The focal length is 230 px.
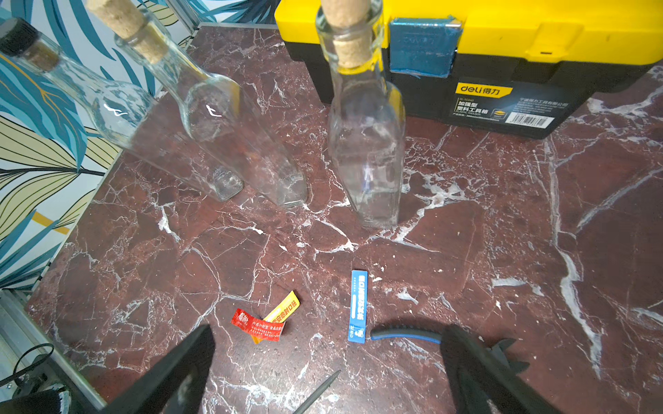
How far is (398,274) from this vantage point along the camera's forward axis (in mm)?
302

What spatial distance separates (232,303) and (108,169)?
1.496 feet

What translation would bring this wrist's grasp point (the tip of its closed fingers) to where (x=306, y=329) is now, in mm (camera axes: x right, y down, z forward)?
(-26, 105, 214)

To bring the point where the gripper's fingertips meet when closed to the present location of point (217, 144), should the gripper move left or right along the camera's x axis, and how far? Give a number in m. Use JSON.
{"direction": "left", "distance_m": 0.100}

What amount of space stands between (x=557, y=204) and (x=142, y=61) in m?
0.43

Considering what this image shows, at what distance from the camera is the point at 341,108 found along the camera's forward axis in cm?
14.2

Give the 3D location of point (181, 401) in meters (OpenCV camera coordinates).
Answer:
(-0.050, 0.063, 0.080)

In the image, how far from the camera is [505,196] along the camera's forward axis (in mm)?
297

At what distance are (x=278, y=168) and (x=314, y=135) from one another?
14.7cm

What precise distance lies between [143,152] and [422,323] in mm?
379

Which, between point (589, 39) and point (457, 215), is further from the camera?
point (457, 215)

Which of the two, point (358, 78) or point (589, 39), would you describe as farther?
point (589, 39)

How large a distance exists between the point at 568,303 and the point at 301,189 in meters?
0.34

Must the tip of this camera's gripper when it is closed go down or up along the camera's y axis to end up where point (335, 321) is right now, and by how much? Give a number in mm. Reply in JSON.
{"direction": "down", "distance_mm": 91}

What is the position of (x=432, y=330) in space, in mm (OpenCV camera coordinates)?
(125, 138, 272)

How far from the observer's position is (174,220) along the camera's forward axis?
16.80 inches

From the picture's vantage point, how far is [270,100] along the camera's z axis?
461mm

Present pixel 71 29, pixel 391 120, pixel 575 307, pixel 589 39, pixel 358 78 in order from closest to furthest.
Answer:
pixel 358 78 → pixel 391 120 → pixel 589 39 → pixel 575 307 → pixel 71 29

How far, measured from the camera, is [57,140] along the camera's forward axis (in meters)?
0.50

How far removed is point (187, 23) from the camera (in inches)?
25.34

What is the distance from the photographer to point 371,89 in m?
0.13

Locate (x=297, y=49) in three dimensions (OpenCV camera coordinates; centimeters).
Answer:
(-3.6, -19.0, 30.7)

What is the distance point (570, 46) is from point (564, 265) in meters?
0.21

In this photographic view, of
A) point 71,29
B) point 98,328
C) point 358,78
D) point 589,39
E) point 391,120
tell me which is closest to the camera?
point 358,78

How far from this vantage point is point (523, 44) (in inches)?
7.98

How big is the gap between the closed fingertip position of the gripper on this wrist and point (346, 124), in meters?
0.11

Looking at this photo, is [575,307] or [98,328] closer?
[575,307]
